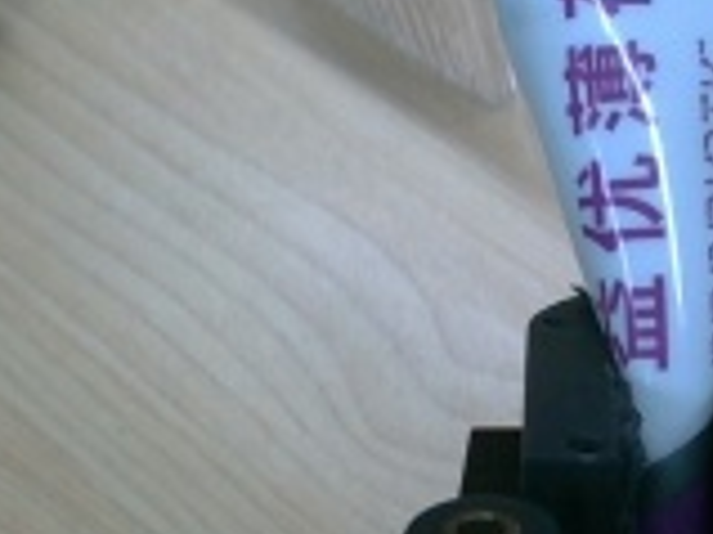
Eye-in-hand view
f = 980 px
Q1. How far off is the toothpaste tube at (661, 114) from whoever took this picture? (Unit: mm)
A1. 77

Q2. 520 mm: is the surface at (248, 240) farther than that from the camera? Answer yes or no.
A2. no

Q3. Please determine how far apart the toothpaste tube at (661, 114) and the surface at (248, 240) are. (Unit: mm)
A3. 191

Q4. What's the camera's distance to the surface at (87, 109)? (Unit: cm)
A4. 29.0

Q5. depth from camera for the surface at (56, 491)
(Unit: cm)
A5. 24.7

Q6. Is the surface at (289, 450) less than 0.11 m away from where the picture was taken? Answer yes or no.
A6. no

